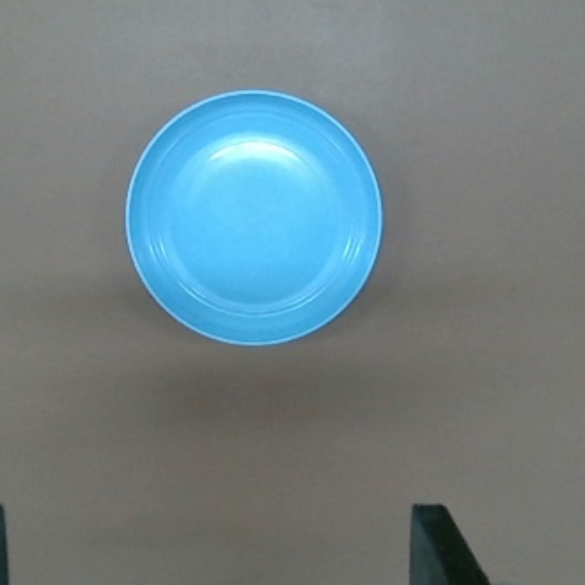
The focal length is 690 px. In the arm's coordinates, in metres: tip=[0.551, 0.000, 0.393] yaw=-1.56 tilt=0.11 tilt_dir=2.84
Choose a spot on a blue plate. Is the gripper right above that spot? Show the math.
Blue plate: at (254, 206)
Going straight down, the gripper lands at: (257, 241)
Error right in the picture ~ -0.003 m
Error up in the picture ~ 0.028 m
Picture right, in the arm's axes = (cos(yaw), sin(yaw)) = (cos(-1.56), sin(-1.56)) = (0.011, -1.000)
Picture up, in the arm's axes = (-sin(yaw), cos(yaw)) = (1.000, 0.011)
Move = error right * picture right + error up * picture up = -0.003 * (0.011, -1.000) + 0.028 * (1.000, 0.011) = (0.028, 0.003) m
Goal = tip + move = (0.551, 0.000) + (0.028, 0.003) = (0.579, 0.003) m
Length of the move = sqrt(0.028**2 + 0.003**2) = 0.028 m
Lined up (within 0.02 m)? 0.028 >= 0.02, so no
